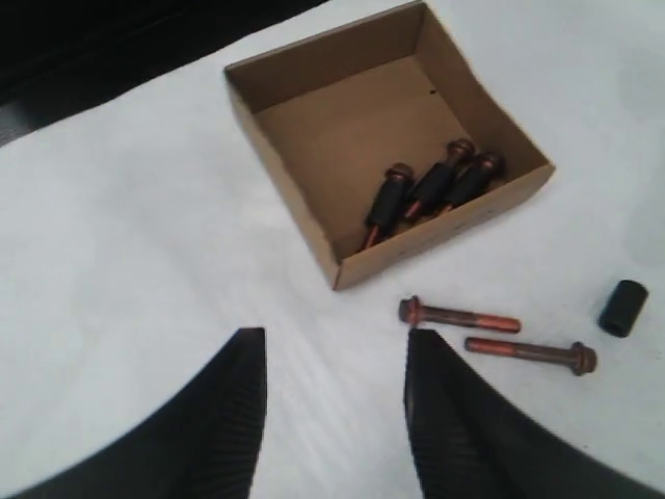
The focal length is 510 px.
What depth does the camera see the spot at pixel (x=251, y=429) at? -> about 4.0 in
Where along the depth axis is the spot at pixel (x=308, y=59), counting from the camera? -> about 13.7 in
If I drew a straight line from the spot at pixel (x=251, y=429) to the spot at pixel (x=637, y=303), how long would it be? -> about 11.6 in
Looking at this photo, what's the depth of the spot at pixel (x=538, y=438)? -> about 2.9 in
